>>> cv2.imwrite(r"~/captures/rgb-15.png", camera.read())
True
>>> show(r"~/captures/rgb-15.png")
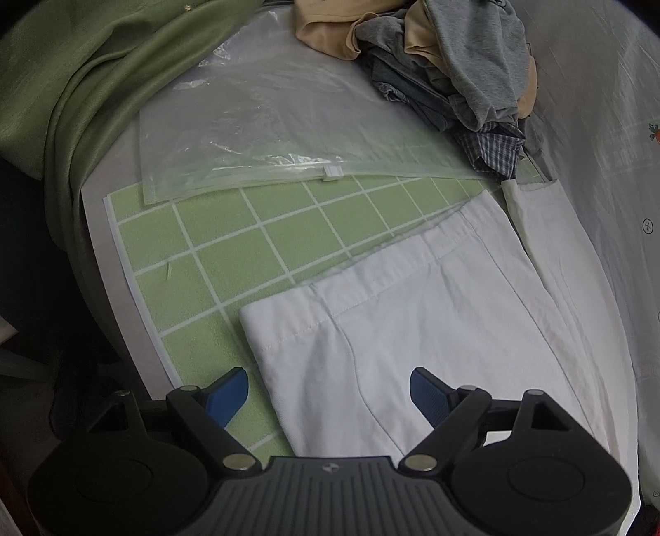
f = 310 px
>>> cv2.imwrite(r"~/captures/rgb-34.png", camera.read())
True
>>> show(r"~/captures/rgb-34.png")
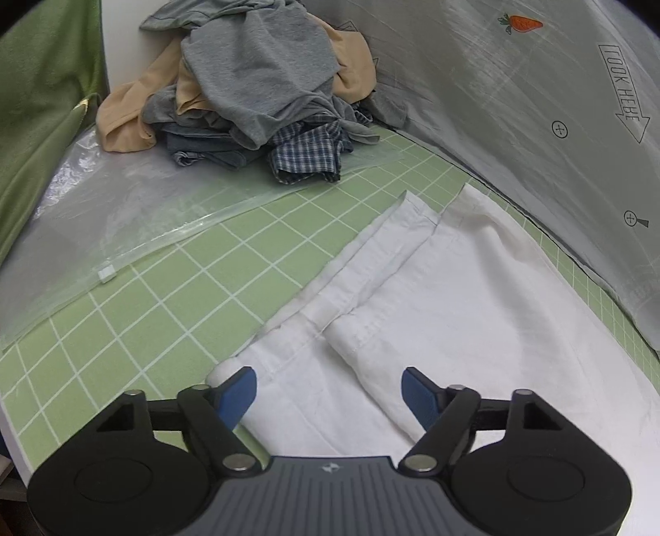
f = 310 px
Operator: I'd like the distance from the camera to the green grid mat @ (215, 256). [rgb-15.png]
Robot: It's about 170 millimetres away.
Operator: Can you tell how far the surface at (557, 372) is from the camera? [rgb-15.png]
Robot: 282 millimetres, roughly.
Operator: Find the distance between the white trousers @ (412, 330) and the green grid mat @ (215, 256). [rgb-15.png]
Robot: Straight line: 140 millimetres.
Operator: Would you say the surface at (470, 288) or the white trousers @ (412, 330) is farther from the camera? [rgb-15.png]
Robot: The surface at (470, 288) is further away.
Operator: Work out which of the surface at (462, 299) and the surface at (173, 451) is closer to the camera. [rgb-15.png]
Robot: The surface at (173, 451) is closer to the camera.
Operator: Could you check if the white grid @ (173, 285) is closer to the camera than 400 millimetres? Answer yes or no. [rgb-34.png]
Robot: yes
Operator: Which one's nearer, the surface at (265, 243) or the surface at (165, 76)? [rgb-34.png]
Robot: The surface at (265, 243) sits closer.
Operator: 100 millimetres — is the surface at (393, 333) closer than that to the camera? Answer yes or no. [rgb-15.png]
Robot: no
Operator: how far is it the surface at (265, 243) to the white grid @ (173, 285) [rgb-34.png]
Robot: About 91 millimetres, straight-line.
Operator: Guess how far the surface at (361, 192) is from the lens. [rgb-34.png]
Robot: Depth: 351 millimetres.
